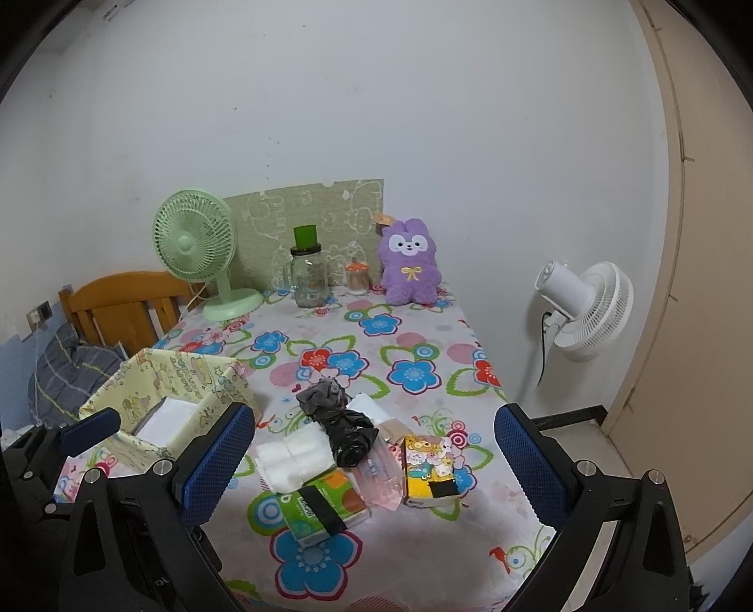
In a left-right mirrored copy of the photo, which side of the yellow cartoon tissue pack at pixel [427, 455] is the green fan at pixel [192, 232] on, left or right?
Right.
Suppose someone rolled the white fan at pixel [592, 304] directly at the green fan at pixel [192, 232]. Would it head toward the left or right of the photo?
Left.
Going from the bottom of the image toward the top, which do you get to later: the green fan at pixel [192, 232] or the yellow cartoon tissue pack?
The green fan.
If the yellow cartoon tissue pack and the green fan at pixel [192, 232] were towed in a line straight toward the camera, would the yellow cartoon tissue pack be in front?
Yes.
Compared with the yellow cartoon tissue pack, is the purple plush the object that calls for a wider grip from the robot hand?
Yes.
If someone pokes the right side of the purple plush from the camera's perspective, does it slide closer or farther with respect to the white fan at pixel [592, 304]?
Farther.
